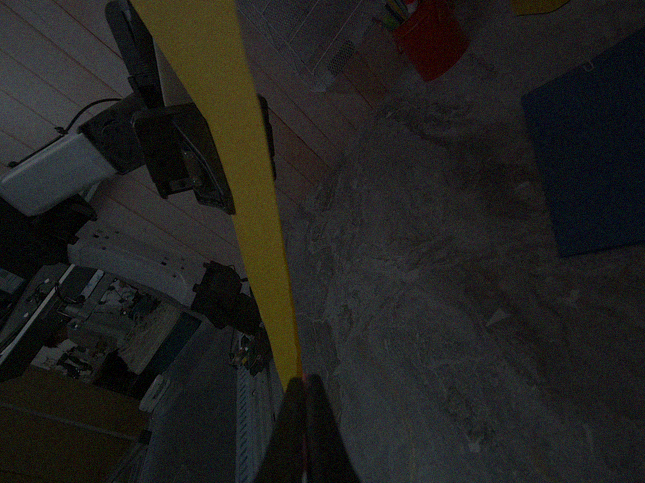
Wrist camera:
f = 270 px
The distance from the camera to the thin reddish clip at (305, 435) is 71 millimetres.
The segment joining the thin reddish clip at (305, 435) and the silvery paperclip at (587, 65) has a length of 434 millimetres.
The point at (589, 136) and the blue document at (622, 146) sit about 28 millimetres from each other.
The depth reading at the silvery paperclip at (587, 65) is 306 millimetres.
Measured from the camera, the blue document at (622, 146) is 252 millimetres away.
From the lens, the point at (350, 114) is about 710 millimetres away.
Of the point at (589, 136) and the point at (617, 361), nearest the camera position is the point at (617, 361).
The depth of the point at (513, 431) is 210 millimetres.
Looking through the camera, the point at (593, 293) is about 223 millimetres away.
